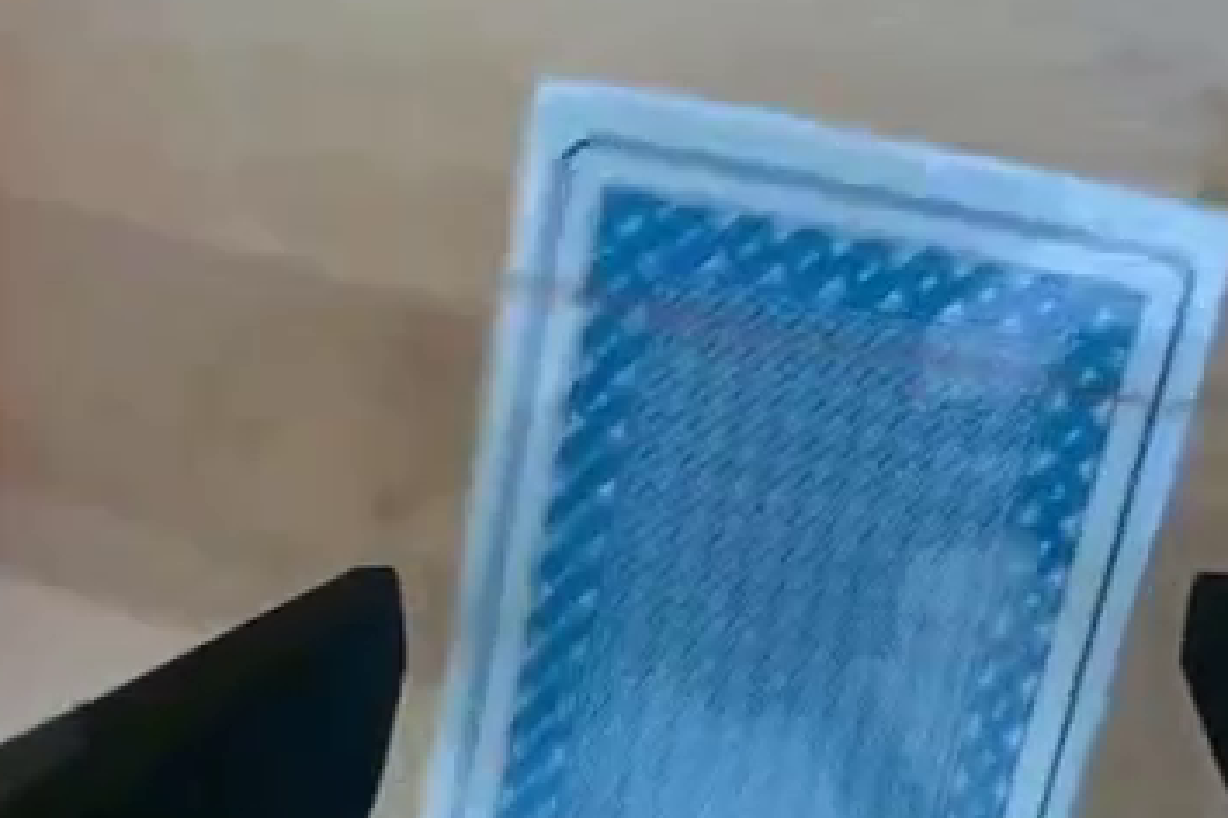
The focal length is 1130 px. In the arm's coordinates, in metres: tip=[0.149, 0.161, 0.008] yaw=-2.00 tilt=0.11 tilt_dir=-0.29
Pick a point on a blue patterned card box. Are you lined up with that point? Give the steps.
Blue patterned card box: pixel (827, 552)
Going straight down, the gripper lands at: (799, 564)
Error right in the picture ≈ 0.004 m
Error up in the picture ≈ 0.002 m
Picture right, in the arm's axes = (cos(yaw), sin(yaw)) = (cos(-2.00), sin(-2.00)) = (-0.416, -0.909)
Picture up, in the arm's axes = (-sin(yaw), cos(yaw)) = (0.909, -0.416)
Move = error right * picture right + error up * picture up = 0.004 * (-0.416, -0.909) + 0.002 * (0.909, -0.416) = (0.000, -0.004) m
New position = tip + move = (0.149, 0.161) + (0.000, -0.004) = (0.149, 0.157) m
Distance to move = sqrt(0.000^2 + (-0.004)^2) = 0.004 m
Lined up (within 0.02 m)? 0.004 < 0.02, so yes
